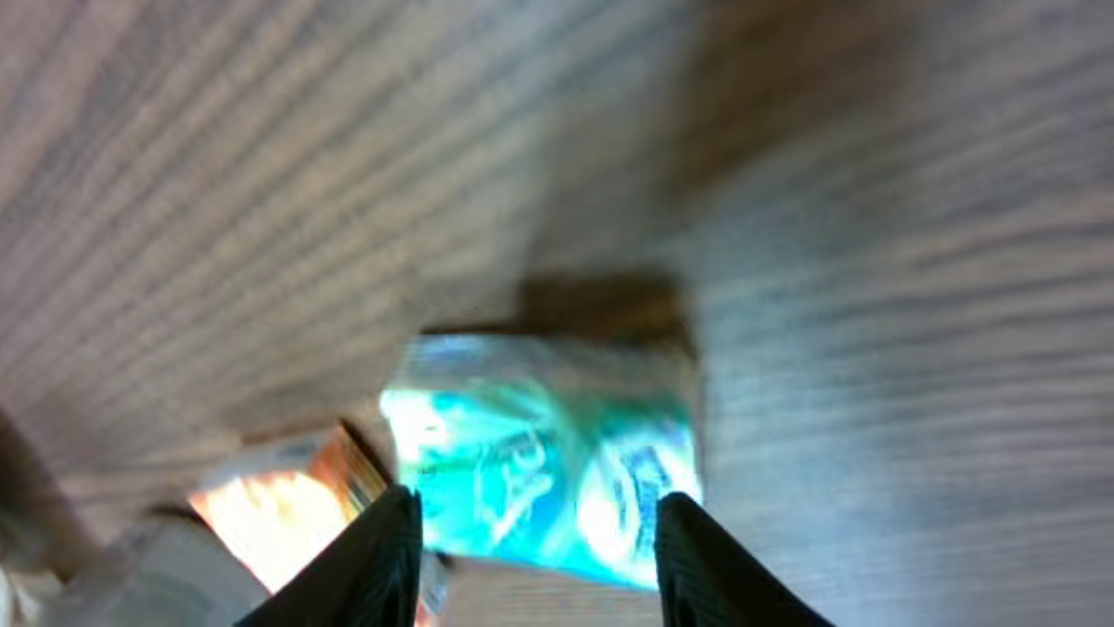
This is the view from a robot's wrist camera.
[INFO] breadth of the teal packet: 7.1 centimeters
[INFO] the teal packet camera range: 12.8 centimeters
